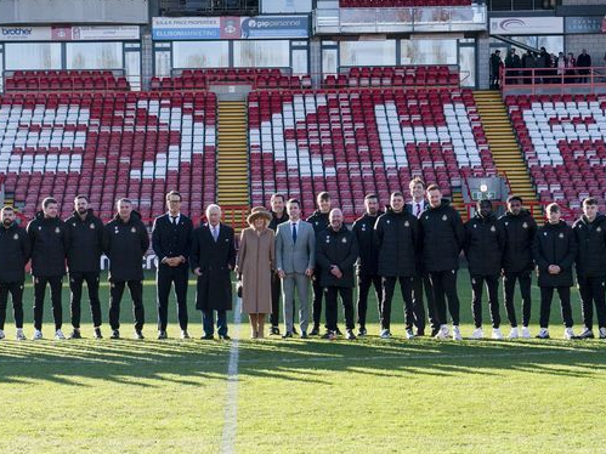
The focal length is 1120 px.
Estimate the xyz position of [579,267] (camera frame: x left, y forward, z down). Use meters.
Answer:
(-3.35, 13.73, 0.49)

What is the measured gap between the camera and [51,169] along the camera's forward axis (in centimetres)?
3205

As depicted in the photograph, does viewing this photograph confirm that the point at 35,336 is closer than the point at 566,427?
No

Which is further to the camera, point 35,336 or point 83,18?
point 83,18

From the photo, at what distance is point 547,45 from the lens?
124 feet

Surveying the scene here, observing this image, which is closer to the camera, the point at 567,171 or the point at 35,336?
the point at 35,336

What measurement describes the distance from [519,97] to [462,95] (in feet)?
5.99

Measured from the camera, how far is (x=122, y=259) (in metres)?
14.1

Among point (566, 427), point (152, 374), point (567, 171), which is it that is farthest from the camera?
point (567, 171)

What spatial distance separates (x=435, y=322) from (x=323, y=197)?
2.08m

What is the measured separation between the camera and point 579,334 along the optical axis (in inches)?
538

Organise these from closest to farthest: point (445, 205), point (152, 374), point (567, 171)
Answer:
1. point (152, 374)
2. point (445, 205)
3. point (567, 171)

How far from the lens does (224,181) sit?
32.1 metres

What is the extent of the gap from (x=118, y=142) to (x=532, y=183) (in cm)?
1214

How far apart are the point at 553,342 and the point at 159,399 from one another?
561 centimetres

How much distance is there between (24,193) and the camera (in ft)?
101

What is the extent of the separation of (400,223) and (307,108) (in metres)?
22.1

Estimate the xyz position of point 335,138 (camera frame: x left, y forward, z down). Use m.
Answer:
(-0.97, 33.63, -2.64)

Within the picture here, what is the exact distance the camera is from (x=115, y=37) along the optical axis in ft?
121

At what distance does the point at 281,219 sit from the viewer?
14.4 m

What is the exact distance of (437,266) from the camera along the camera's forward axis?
13624 millimetres

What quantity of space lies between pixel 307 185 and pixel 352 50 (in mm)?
7574

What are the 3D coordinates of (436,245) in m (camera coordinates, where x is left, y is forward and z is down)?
(-1.61, 13.57, 0.23)
